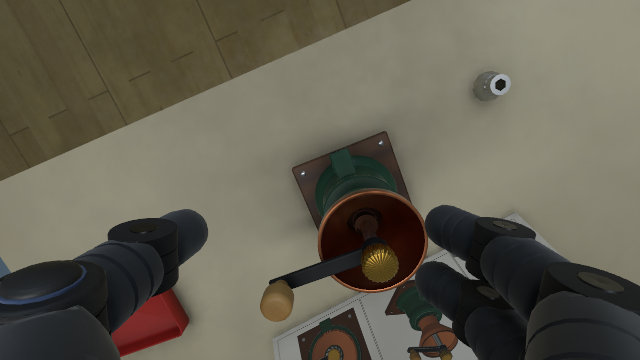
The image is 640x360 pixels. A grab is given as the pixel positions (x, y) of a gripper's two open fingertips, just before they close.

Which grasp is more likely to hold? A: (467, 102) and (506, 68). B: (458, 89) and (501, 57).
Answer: A

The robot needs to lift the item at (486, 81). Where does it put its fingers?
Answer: [[465, 101], [509, 72]]

